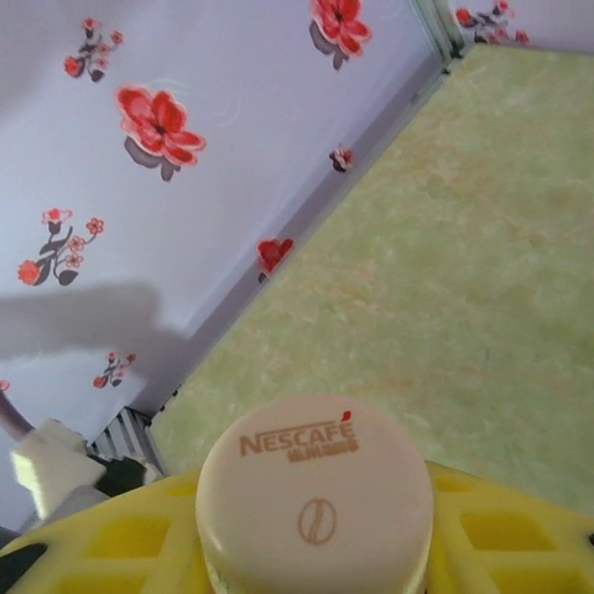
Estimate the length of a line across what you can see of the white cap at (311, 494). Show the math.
Physical span ≈ 3.2 cm
Edge pixels: (197, 494), (432, 494)
Span in the image = 432 − 197 = 235 px
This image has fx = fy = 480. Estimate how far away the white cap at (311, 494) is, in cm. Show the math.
Depth = focal length × physical span / span in the image = 480 × 3.2 / 235 = 6.5 cm
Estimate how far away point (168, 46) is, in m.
0.538
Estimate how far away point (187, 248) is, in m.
0.663
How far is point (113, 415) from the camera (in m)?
0.725
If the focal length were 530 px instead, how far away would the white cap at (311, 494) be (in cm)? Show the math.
Depth = focal length × physical span / span in the image = 530 × 3.2 / 235 = 7.2 cm
